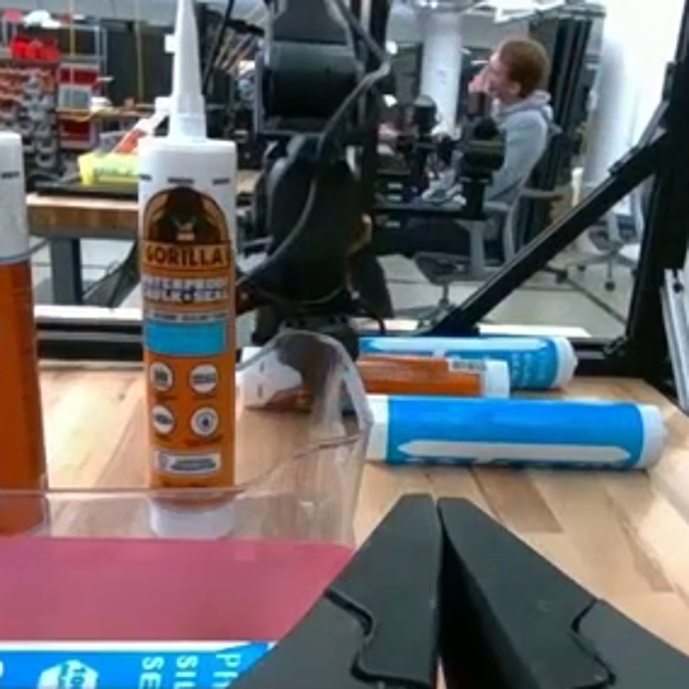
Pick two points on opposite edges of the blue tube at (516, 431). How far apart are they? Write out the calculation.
Actual size ≈ 4.7 cm
Edges: (516, 464), (517, 401)
Apparent size = √((517 − 516)² + (464 − 401)²) = 63 px
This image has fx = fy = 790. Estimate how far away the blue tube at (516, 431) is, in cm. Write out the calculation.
Distance from the camera = focal length × actual size / apparent size = 790 × 4.7 / 63 = 58.9 cm
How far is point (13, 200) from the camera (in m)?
0.356
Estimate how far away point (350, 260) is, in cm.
59.6
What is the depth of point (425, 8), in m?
4.384
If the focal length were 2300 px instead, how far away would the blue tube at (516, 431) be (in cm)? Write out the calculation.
Distance from the camera = focal length × actual size / apparent size = 2300 × 4.7 / 63 = 171.6 cm
